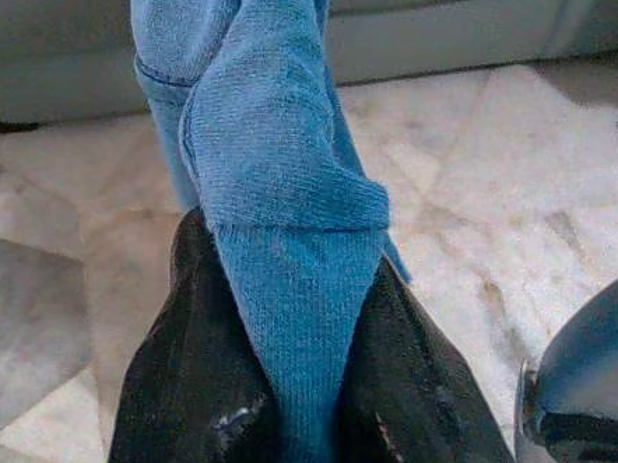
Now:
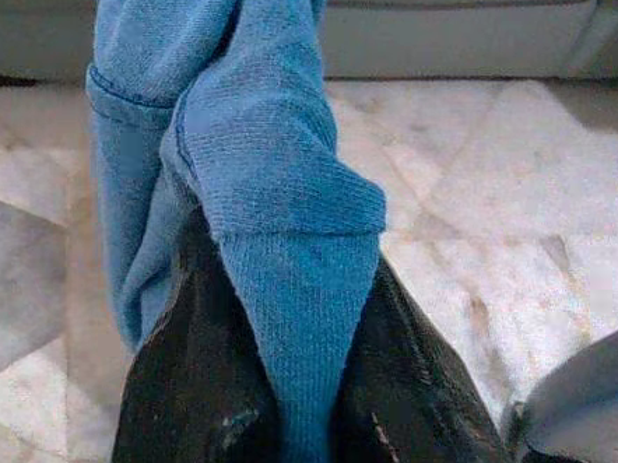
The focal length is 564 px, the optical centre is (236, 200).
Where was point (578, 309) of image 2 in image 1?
[590, 281]
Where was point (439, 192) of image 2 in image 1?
[440, 183]
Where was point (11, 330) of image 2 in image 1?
[41, 365]
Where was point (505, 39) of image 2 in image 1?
[485, 29]
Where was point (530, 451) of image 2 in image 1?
[546, 414]
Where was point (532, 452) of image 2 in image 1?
[548, 415]
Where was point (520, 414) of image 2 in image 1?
[535, 382]
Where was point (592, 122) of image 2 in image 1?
[581, 98]
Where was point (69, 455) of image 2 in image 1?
out of view
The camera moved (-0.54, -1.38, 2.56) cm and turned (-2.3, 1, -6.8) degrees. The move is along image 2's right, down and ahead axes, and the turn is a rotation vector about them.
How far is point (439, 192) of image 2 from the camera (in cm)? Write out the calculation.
Same point in image 1: (440, 183)
Lens distortion: small
Corrected for the turn = (440, 183) rotated by (2.3, -1, 6.8) degrees = (431, 184)
Shift in x = 431 - 439 = -8 px, too small to triangulate
Estimated depth ≈ 97.8 cm
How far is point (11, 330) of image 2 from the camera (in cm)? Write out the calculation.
Same point in image 1: (41, 365)
Lens distortion: small
Corrected for the turn = (41, 365) rotated by (2.3, -1, 6.8) degrees = (15, 317)
Shift in y = 317 - 330 = -13 px
Pixels from centre = 317 - 200 = 117 px
Depth = (focal length × move down - pixels from centre × move ahead) / shift = (564 × (-1.38) - 117 × 2.56) / (-13) = (-778.32 - 299.52) / (-13) = -1077.84 / (-13) = 82.9 cm
